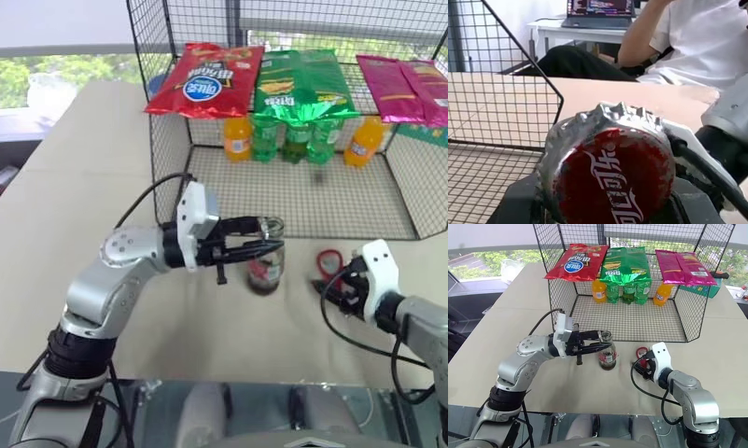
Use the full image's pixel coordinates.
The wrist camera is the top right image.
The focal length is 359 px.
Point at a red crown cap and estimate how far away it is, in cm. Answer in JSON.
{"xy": [609, 177], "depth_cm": 7.1}
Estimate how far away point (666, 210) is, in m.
0.08
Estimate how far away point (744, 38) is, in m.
0.89
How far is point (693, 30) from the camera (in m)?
0.93
